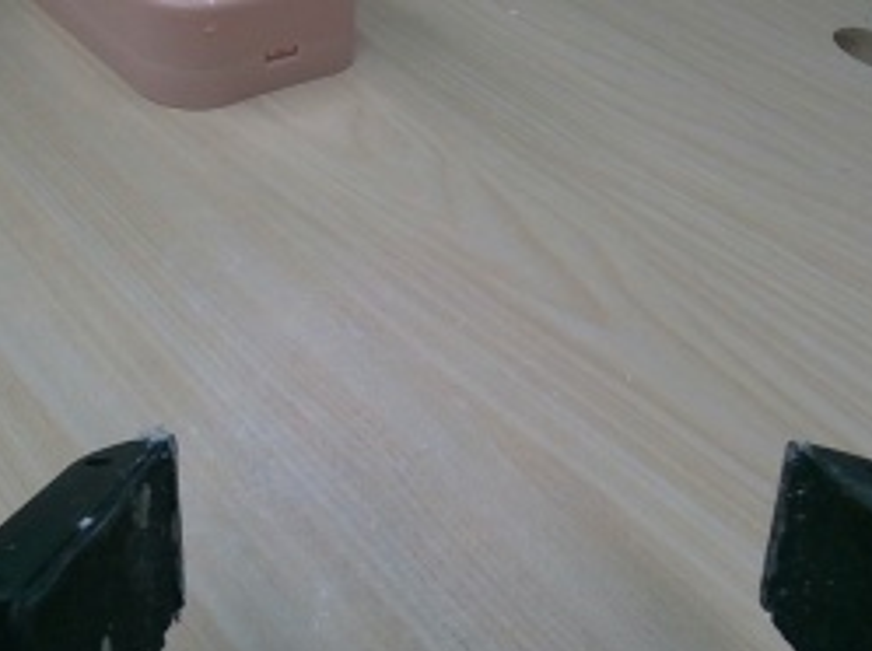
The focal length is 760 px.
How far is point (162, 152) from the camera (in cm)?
23.0
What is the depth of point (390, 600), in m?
0.150
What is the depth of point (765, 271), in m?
0.234
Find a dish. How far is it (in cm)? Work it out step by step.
Location: (215, 43)
Edges: (96, 54), (351, 54)
Size in the image = 351 - 96 = 255 px
Physical size ≈ 8.7 cm
Depth = focal length * physical size / size in the image = 760 * 8.7 / 255 = 25.9 cm
